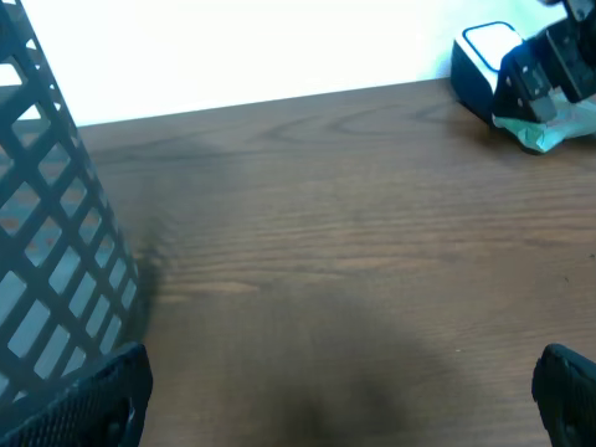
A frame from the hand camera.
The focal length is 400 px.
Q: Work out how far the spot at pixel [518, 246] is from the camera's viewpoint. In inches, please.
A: The spot at pixel [518, 246] sits about 13.4 inches away.
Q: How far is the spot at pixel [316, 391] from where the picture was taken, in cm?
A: The depth is 28.1 centimeters.
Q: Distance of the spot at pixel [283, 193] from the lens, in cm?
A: That's 44.2 centimeters.
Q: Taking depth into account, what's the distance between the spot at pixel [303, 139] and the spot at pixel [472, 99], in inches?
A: That's roughly 8.5 inches.
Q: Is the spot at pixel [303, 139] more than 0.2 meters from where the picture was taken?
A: yep
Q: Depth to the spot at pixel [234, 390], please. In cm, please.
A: The camera is 29.2 centimeters from the spot at pixel [234, 390].
